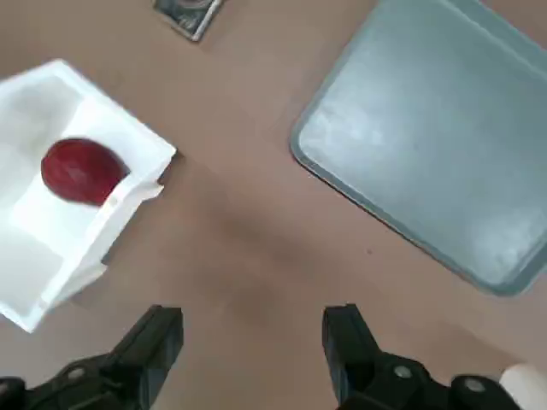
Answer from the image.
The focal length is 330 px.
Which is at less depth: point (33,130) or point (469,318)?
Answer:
point (33,130)
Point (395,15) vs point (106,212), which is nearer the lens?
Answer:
point (106,212)
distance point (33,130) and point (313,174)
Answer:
12.6 inches
